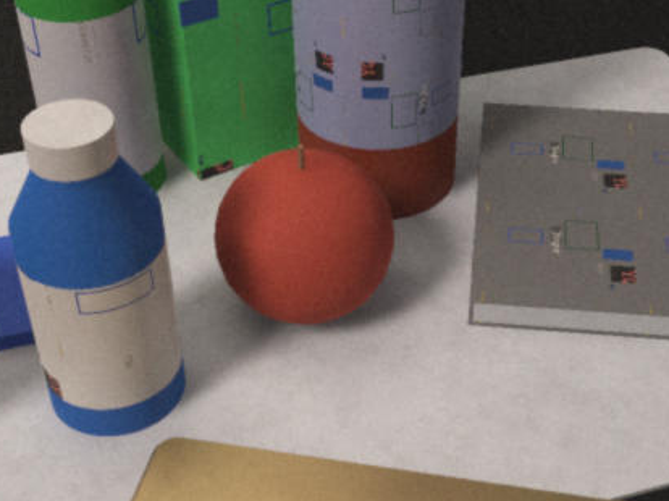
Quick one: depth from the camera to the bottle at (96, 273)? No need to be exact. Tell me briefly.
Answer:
I'd estimate 40 cm.
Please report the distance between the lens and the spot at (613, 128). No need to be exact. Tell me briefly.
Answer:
About 58 cm from the camera.
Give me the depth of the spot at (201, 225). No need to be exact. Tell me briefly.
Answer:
Depth: 55 cm.
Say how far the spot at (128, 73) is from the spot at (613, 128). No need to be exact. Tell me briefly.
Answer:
Estimated: 24 cm.
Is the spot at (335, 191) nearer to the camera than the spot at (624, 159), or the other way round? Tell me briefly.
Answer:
Looks like the spot at (335, 191).
